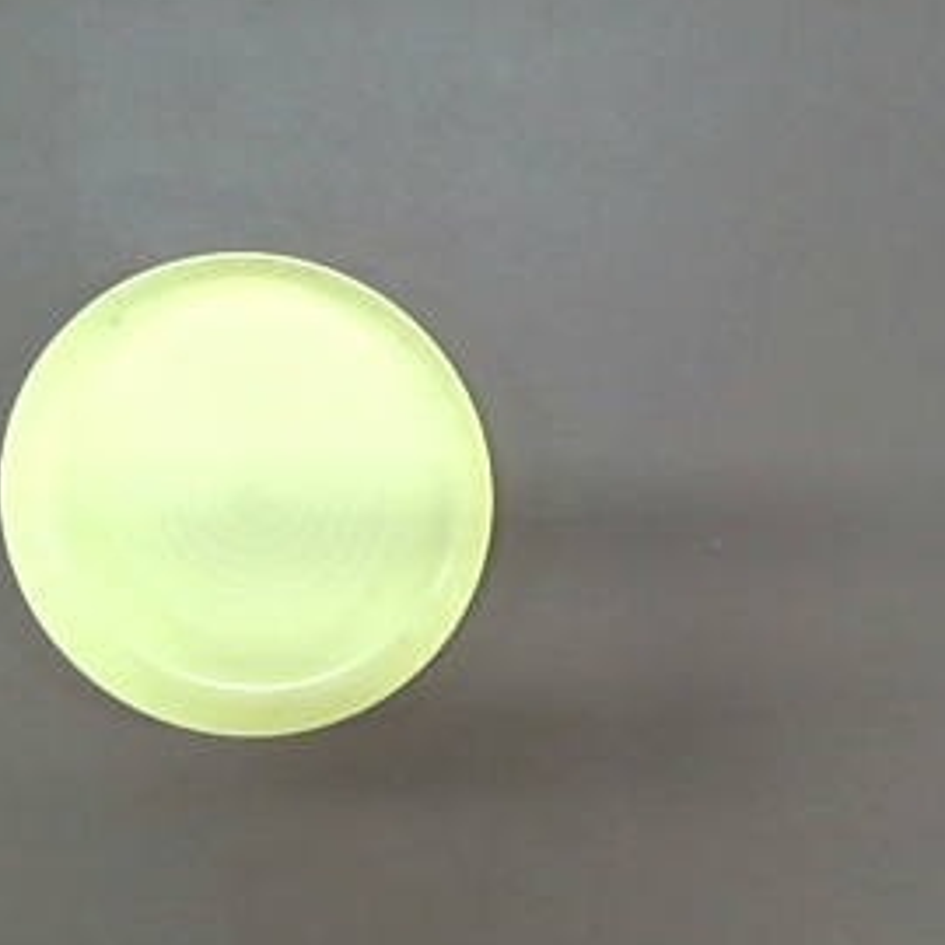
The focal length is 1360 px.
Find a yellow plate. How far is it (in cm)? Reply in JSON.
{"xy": [246, 470], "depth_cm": 52.7}
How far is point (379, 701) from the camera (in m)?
0.55
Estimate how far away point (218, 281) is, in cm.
51.4
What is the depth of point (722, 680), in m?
0.55
